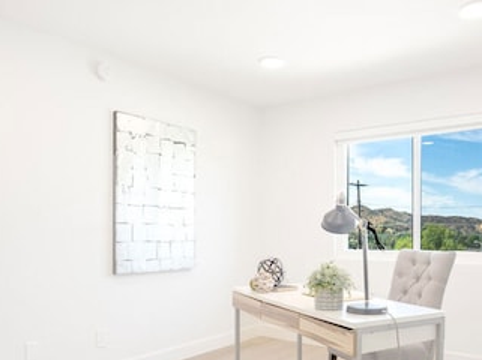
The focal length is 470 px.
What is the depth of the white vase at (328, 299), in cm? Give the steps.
Edge pixels: (313, 300), (344, 300)
Physical size ≈ 14.0 cm
Apparent size = 344 − 313 = 31 px
Distance = focal length × physical size ÷ apparent size = 470 × 14.0 ÷ 31 = 212.3 cm
